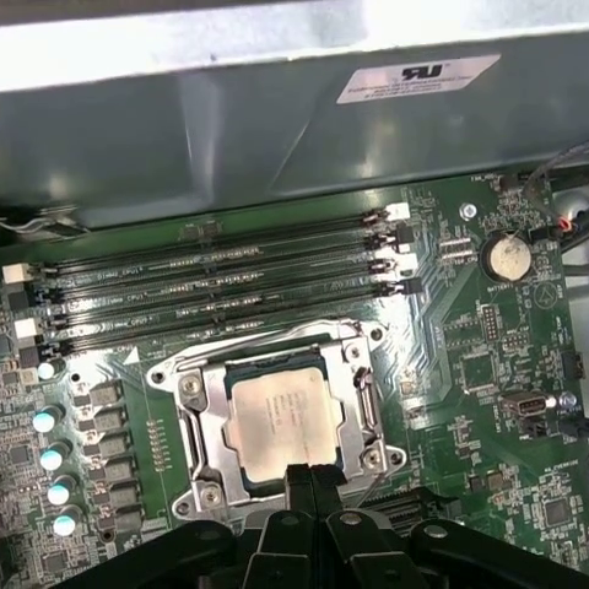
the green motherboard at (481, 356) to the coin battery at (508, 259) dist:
4.5 cm
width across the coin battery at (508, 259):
2.3 cm
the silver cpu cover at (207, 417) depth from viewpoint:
19.7 cm
